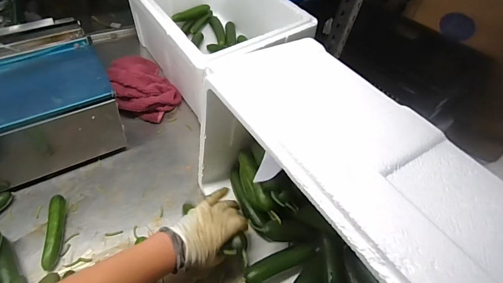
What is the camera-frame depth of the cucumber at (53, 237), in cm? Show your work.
Opposite edges: (60, 194), (49, 271)
Real span across the line of sight ≈ 13.8 cm
Span in the image = √((60 − 49)² + (271 − 194)²) = 78 px
Focal length ≈ 320 px
Depth = focal length × real span ÷ span in the image = 320 × 13.8 ÷ 78 = 56.6 cm
